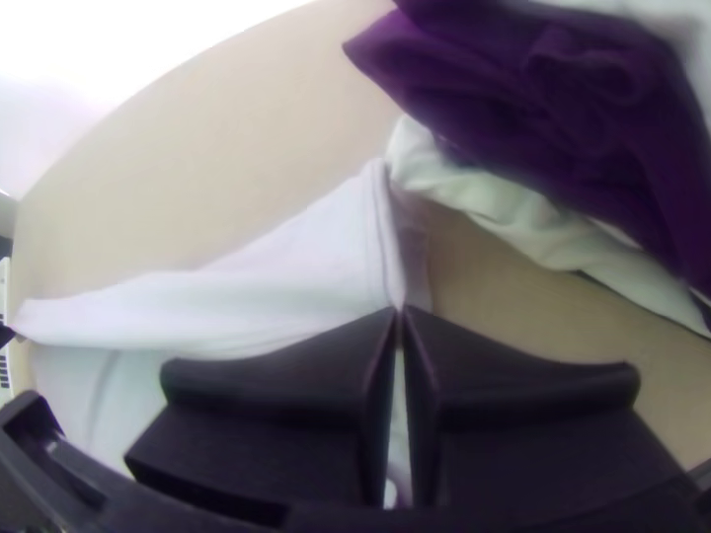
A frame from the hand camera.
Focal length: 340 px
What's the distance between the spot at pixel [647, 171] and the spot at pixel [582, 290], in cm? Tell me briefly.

Best guess: 11.6 cm.

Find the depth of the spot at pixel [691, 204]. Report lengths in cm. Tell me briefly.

Roughly 5.9 cm from the viewpoint.

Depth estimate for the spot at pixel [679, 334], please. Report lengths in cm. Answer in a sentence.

The spot at pixel [679, 334] sits about 13.6 cm away.

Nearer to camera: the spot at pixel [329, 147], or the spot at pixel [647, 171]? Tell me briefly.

Looks like the spot at pixel [647, 171].

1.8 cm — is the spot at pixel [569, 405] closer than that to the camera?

No.

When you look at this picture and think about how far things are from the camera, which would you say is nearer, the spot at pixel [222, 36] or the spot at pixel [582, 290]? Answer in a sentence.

The nearer one is the spot at pixel [582, 290].

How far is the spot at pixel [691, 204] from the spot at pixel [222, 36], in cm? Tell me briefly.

Roughly 43.1 cm in a straight line.

